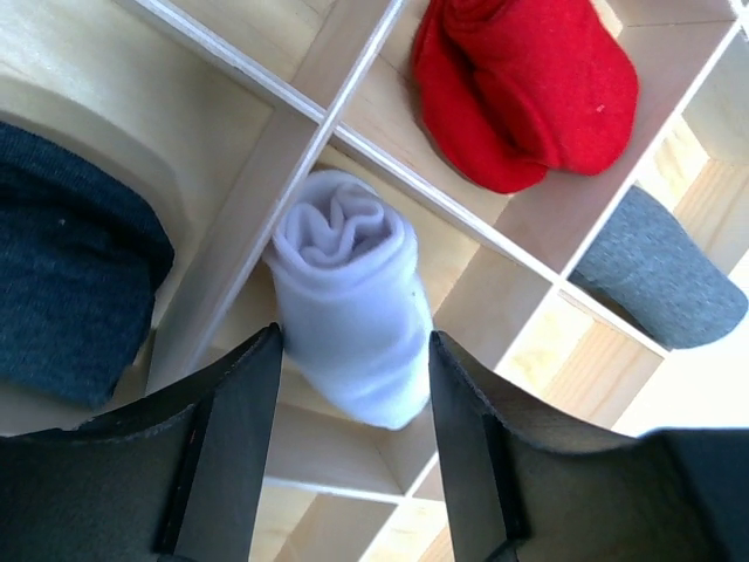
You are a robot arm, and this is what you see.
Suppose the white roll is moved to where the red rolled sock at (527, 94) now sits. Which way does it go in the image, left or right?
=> Right
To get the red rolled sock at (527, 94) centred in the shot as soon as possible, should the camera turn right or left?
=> Right
